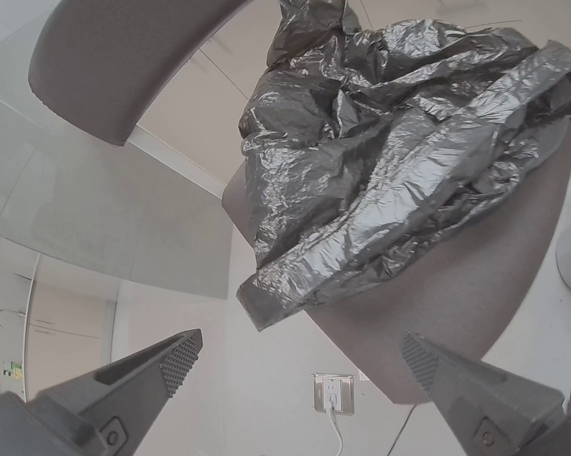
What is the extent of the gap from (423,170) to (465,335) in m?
0.115

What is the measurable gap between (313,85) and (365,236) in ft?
0.583

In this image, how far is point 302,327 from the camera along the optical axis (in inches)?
24.72

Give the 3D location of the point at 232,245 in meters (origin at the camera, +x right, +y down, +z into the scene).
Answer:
(-0.240, 0.081, 0.946)

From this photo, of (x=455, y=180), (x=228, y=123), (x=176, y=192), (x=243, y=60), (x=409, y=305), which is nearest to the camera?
(x=455, y=180)

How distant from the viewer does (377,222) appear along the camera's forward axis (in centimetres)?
11.0

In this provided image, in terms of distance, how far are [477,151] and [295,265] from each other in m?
0.129

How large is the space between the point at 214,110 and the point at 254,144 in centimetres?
53.9

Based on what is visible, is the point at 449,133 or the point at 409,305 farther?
the point at 409,305

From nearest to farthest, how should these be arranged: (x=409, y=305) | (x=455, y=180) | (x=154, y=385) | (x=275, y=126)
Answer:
(x=154, y=385)
(x=455, y=180)
(x=409, y=305)
(x=275, y=126)

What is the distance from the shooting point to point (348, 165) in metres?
0.137

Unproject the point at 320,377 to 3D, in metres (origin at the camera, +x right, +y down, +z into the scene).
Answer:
(0.099, 0.440, 0.536)

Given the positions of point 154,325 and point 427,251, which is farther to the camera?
point 154,325

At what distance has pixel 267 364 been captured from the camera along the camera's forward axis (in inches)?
25.39

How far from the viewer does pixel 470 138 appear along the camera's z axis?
9.3cm

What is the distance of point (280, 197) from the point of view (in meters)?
0.138

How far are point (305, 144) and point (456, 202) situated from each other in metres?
0.110

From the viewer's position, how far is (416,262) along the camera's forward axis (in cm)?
13.7

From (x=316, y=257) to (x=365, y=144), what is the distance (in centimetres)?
9.3

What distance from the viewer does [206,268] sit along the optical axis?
799mm

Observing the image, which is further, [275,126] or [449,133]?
[275,126]

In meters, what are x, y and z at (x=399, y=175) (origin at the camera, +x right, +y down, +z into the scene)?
(0.066, -0.031, 0.112)

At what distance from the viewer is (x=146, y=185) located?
650 millimetres
